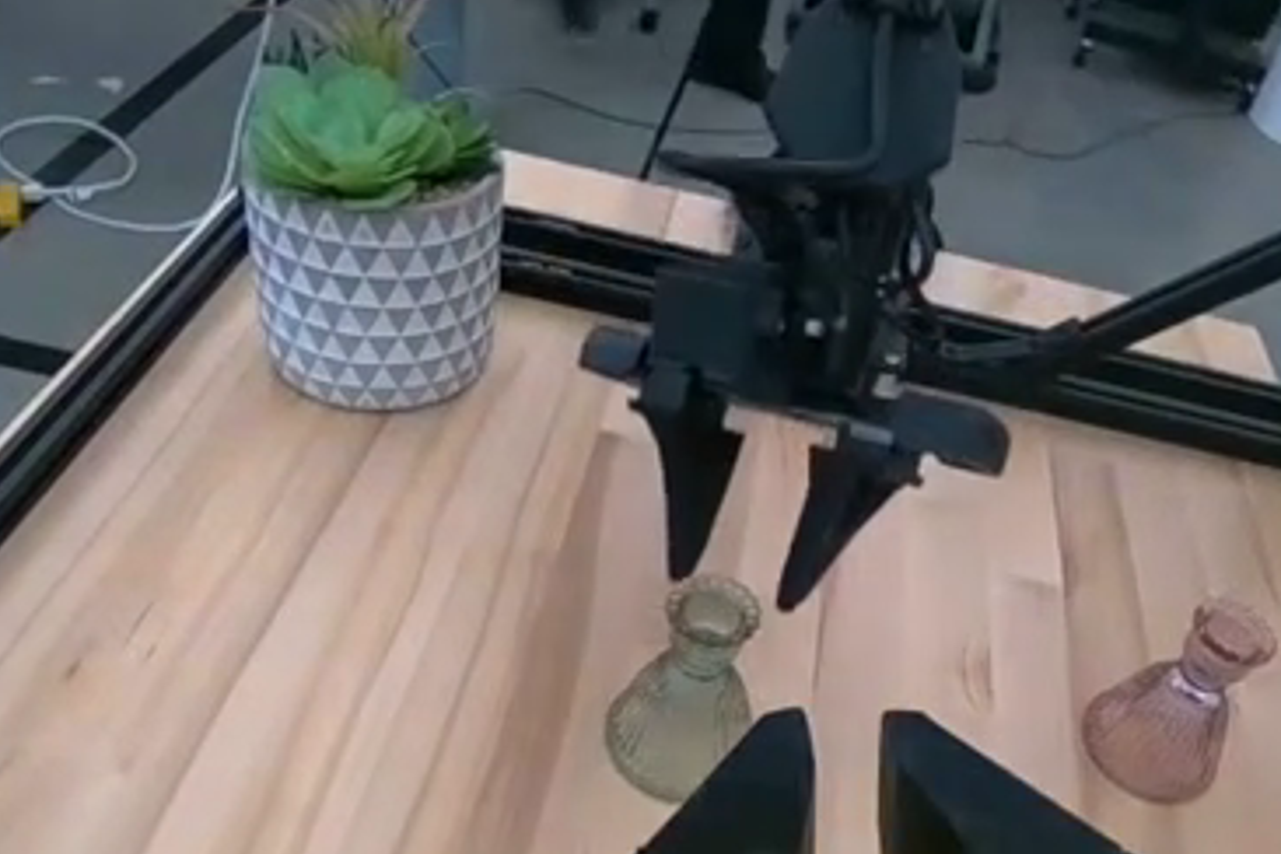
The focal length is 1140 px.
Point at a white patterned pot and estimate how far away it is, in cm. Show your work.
Position in the image: (376, 278)
Edges: (260, 298), (494, 288)
Apparent size = √((494 − 260)² + (298 − 288)²) = 234 px
Physical size ≈ 12.1 cm
Distance from the camera = focal length × physical size / apparent size = 1140 × 12.1 / 234 = 58.9 cm
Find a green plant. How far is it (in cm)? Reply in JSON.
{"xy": [369, 145], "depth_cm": 54.0}
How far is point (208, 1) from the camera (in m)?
2.865
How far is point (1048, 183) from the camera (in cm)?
301.1
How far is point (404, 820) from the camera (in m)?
0.467
